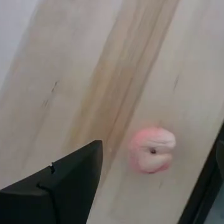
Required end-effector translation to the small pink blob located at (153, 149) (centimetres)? left by 0 cm; down by 3 cm; forward by 5 cm
